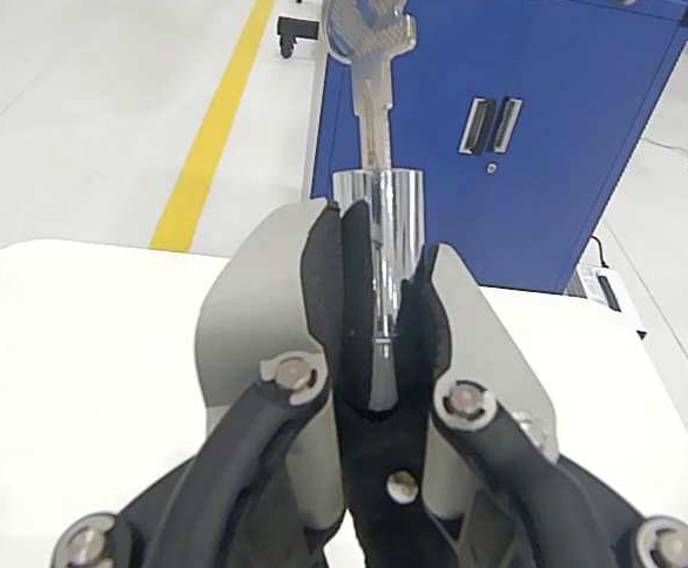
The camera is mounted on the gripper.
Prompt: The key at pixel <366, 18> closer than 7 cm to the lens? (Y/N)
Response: N

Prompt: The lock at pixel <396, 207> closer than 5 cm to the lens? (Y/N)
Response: N

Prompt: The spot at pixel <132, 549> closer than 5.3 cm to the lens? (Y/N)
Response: N

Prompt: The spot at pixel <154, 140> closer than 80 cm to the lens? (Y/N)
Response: N

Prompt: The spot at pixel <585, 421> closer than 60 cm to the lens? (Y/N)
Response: Y

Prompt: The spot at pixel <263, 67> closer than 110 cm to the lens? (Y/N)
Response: N

